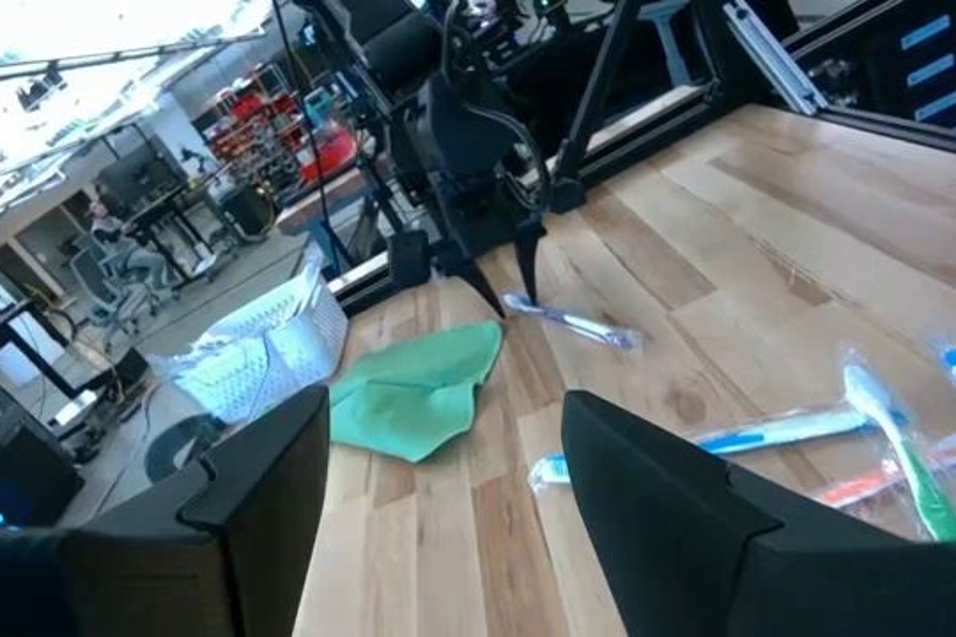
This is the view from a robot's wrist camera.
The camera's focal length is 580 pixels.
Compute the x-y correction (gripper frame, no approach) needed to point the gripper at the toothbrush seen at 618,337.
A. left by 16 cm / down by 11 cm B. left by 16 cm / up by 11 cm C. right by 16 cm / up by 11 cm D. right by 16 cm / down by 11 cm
D.
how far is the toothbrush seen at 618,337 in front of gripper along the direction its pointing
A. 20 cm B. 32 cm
B.
